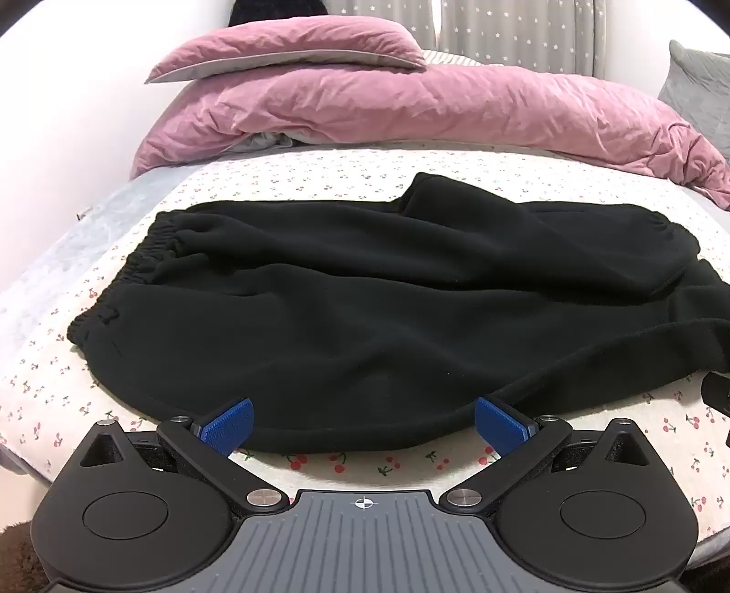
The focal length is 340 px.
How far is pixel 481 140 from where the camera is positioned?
1.989 ft

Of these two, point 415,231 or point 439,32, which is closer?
point 415,231

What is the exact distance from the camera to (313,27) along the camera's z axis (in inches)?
20.70

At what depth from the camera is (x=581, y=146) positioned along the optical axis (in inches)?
22.91

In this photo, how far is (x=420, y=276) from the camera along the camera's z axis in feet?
0.924

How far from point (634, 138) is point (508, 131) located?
0.363 meters

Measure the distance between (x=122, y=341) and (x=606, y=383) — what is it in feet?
1.266

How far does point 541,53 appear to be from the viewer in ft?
5.051

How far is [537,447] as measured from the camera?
0.238 feet

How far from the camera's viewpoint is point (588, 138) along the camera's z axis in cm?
56.6

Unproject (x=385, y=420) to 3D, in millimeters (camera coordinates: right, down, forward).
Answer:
(11, 62, 192)

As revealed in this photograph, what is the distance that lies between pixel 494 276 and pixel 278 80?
61.8 cm

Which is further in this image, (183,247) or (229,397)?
(183,247)

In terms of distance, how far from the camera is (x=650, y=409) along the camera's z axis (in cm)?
18.3

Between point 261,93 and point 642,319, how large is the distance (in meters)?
0.738

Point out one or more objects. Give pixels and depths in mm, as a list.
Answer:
- black pants (347, 292): 268 mm

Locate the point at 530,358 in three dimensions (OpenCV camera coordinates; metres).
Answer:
(0.120, 0.032, 0.228)

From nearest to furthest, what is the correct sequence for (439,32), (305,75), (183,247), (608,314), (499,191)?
1. (608,314)
2. (183,247)
3. (499,191)
4. (305,75)
5. (439,32)
